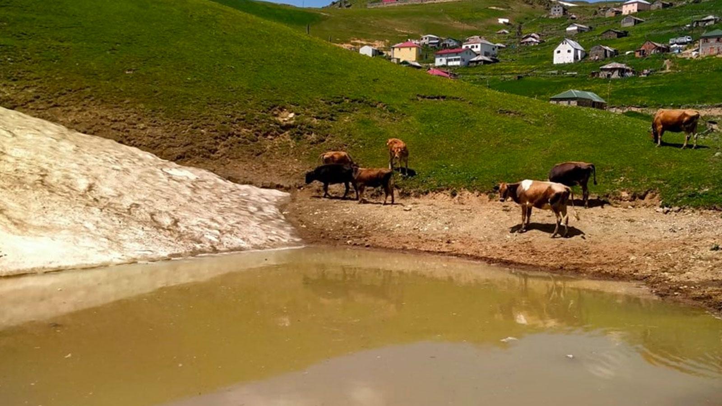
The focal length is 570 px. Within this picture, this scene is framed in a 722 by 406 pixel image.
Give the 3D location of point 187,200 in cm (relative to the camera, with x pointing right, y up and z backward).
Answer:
(-650, 8, -2159)

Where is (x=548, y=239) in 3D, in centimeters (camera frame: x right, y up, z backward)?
(624, -121, -1912)

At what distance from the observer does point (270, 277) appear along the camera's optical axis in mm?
15391

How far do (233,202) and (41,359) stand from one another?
14.0 metres

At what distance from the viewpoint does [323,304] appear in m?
12.9

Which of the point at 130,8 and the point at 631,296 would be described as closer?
the point at 631,296

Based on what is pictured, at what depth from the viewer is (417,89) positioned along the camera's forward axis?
38.3m

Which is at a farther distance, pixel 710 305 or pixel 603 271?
pixel 603 271

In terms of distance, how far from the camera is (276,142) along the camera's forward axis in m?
30.2

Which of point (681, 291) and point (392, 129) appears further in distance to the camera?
point (392, 129)

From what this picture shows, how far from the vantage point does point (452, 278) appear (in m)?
15.9

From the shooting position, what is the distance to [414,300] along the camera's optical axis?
13.5 m

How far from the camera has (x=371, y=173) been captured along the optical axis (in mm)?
24094

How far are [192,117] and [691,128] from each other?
2472 cm

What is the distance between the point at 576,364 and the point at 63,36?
36726 millimetres

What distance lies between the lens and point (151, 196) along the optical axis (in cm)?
2078

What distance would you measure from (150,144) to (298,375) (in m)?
21.5

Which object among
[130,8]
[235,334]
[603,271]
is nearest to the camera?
[235,334]

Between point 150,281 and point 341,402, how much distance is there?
831 centimetres

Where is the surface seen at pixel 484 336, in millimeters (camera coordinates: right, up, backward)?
(2334, -2521, -10828)

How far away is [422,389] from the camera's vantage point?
8.33m

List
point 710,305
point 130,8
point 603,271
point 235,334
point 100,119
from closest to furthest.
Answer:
1. point 235,334
2. point 710,305
3. point 603,271
4. point 100,119
5. point 130,8

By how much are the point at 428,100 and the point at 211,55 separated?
14646 mm
